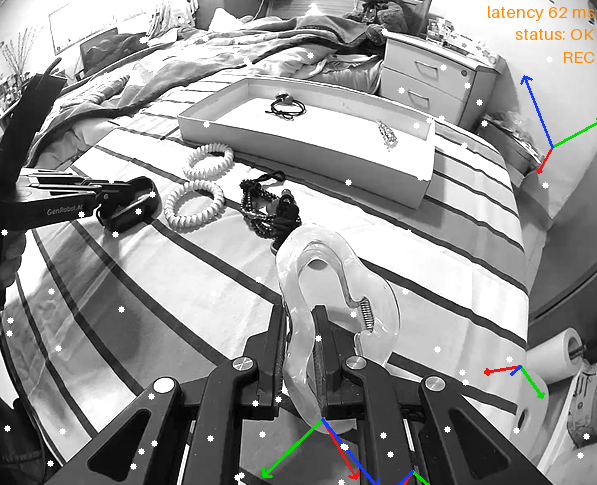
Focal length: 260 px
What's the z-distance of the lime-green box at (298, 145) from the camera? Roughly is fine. 212 millimetres
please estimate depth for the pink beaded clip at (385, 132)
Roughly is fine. 276 millimetres
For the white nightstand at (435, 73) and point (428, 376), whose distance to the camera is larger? the white nightstand at (435, 73)
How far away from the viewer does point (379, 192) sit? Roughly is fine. 213 millimetres
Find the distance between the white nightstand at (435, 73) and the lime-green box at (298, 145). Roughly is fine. 887 millimetres
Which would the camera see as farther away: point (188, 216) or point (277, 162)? point (277, 162)
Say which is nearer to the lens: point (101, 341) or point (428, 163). point (101, 341)
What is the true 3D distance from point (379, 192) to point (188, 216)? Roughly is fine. 160 millimetres
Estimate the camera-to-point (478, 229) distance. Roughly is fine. 196 millimetres
